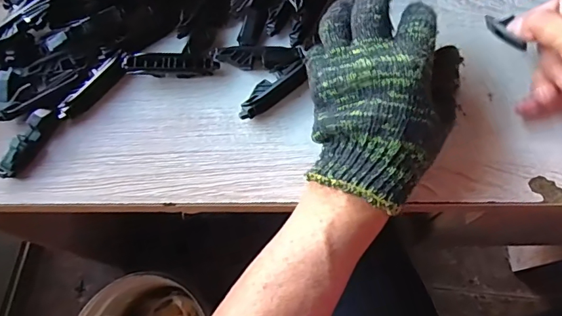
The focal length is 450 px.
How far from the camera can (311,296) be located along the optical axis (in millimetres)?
308

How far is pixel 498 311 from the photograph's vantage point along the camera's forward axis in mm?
1051

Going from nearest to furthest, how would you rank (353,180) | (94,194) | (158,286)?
(353,180) → (94,194) → (158,286)

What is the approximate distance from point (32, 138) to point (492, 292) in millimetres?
1021

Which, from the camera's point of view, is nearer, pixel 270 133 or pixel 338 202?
pixel 338 202

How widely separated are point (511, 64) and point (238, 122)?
0.246 m

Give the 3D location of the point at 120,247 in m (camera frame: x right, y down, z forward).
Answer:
(-0.375, 0.206, 1.066)

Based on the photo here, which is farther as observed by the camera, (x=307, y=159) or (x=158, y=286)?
(x=158, y=286)

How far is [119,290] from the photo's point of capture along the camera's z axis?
94.0cm

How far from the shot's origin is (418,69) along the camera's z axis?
304 millimetres

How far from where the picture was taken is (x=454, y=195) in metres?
0.361

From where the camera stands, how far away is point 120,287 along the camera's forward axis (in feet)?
3.090

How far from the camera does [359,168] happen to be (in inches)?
12.47

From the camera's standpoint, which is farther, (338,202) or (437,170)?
(437,170)

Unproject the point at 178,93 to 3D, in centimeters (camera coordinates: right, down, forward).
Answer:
(-9.3, -5.9, 39.9)

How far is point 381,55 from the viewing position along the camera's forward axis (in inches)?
12.19

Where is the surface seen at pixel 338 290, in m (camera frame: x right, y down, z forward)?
(0.040, 0.090, 0.319)

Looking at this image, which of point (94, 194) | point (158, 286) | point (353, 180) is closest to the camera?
point (353, 180)

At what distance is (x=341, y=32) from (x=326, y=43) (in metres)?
0.014

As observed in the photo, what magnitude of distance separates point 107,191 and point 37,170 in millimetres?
71

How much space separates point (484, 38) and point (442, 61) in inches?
4.00

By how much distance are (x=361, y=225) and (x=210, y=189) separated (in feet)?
0.417

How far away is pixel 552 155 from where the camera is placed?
0.368 metres
